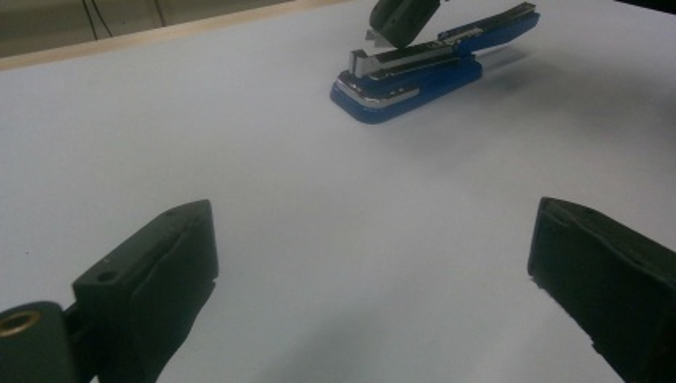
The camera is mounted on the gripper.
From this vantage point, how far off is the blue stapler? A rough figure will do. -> About 253 mm.
